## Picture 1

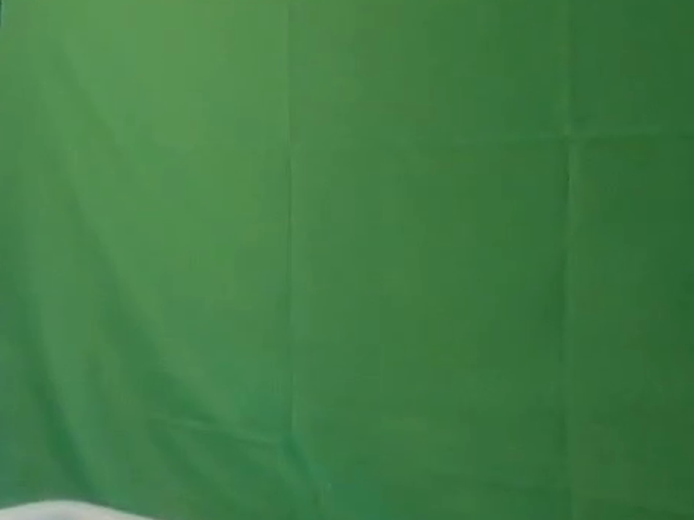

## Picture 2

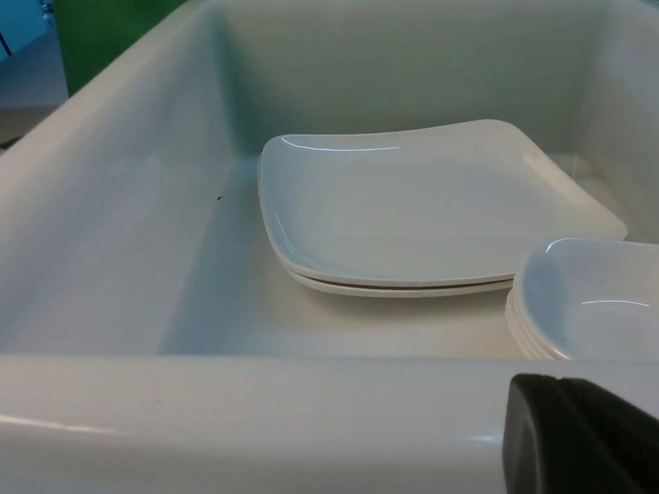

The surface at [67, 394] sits 5.7 in from the camera.
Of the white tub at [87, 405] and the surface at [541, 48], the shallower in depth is the white tub at [87, 405].
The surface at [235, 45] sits 22.3 in from the camera.
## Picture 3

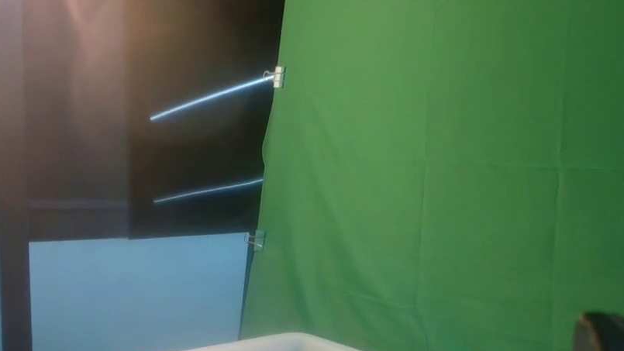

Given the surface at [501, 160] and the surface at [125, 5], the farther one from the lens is the surface at [125, 5].
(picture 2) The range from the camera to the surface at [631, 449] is 3.5 in.
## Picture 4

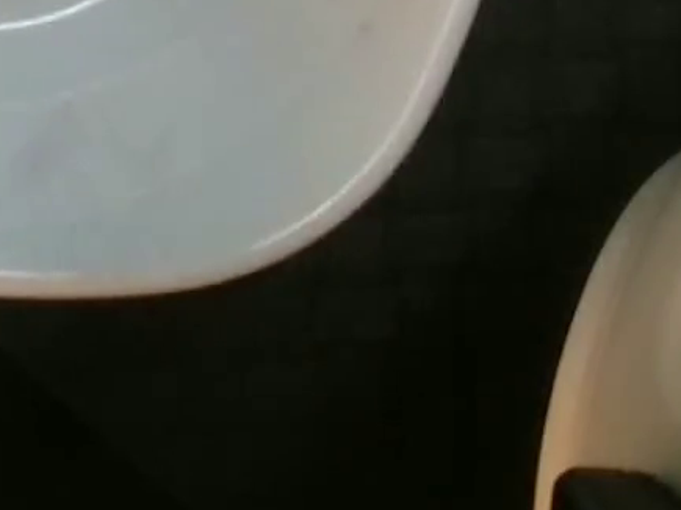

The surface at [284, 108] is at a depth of 6.7 in.
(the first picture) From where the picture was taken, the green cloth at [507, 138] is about 30.6 in away.
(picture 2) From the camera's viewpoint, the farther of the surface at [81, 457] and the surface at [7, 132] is the surface at [7, 132].
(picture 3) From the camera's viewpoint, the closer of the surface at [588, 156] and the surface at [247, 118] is the surface at [588, 156].
